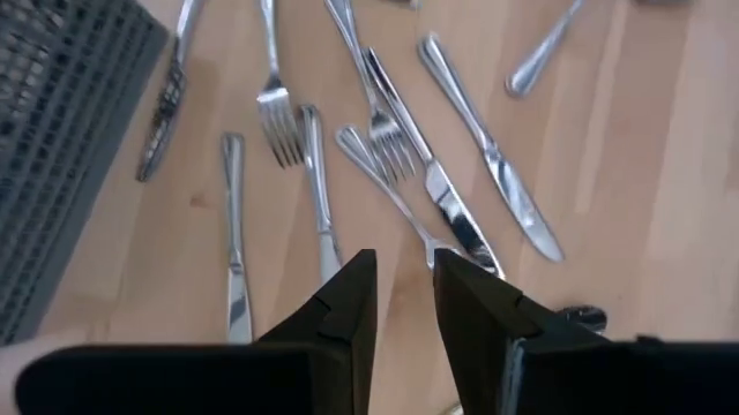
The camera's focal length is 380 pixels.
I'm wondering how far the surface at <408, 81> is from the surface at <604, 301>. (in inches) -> 9.4 inches
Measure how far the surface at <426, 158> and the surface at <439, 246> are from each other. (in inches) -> 2.9 inches
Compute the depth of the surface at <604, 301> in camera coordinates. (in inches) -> 11.6 inches
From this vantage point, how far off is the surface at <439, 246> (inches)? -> 12.1 inches
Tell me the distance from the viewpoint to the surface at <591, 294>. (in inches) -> 11.7 inches
